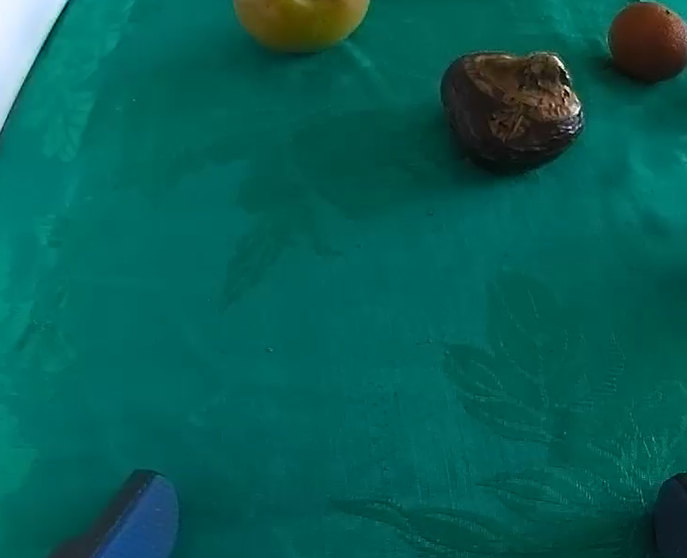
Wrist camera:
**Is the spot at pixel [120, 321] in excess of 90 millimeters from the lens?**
Yep.

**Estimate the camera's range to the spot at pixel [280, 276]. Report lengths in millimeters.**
147 millimeters.

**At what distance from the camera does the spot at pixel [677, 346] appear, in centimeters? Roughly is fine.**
12 centimeters.

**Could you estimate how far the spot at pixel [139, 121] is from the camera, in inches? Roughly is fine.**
8 inches.

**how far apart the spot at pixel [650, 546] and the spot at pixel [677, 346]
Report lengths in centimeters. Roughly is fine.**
5 centimeters.

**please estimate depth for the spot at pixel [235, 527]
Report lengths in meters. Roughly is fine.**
0.11 meters.

